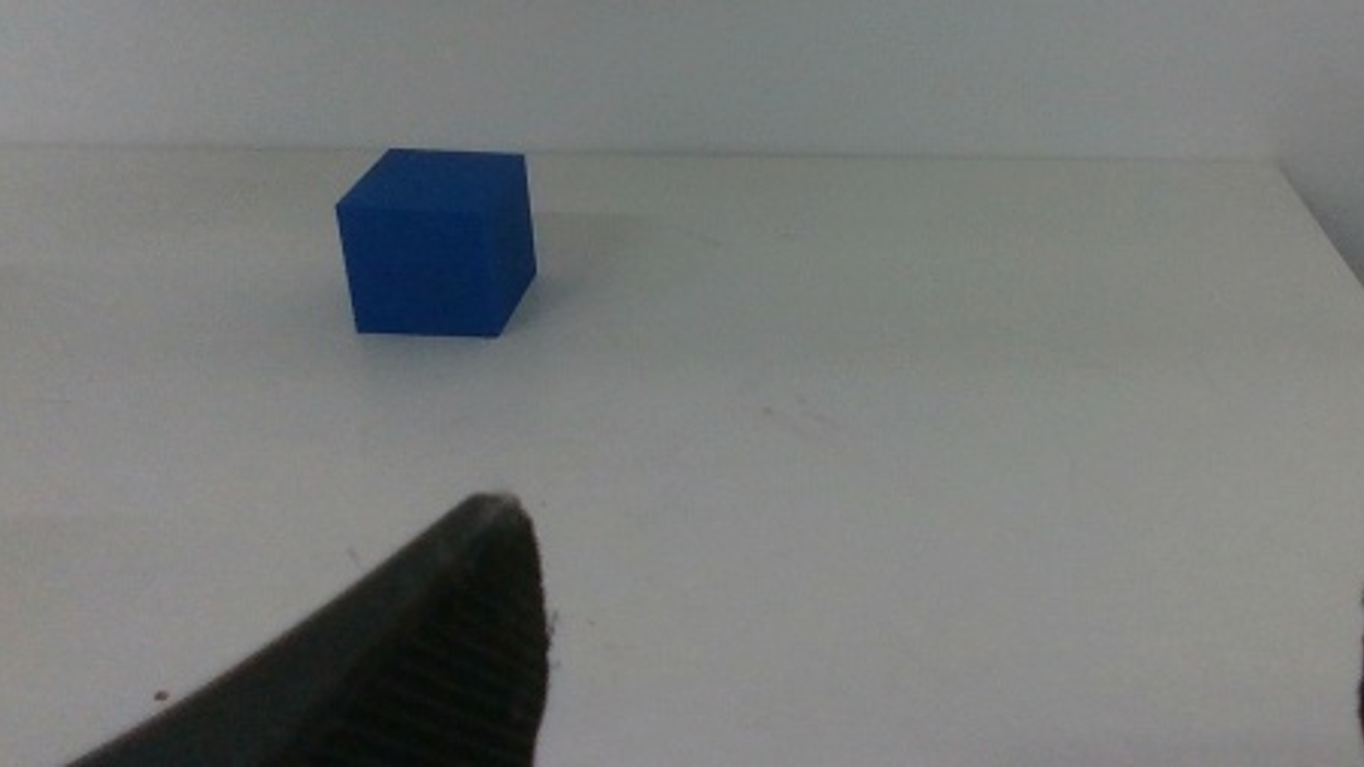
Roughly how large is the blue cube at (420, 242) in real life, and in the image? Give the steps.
Physical size ~ 6.8 cm
Endpoints: (341, 242), (531, 242)
Apparent size = 531 - 341 = 190 px
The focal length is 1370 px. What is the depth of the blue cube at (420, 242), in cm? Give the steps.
Distance from the camera = focal length * physical size / apparent size = 1370 * 6.8 / 190 = 49.0 cm
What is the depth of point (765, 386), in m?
0.473
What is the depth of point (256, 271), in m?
0.543
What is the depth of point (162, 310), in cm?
51.2
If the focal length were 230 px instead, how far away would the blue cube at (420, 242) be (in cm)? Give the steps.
Distance from the camera = focal length * physical size / apparent size = 230 * 6.8 / 190 = 8.2 cm
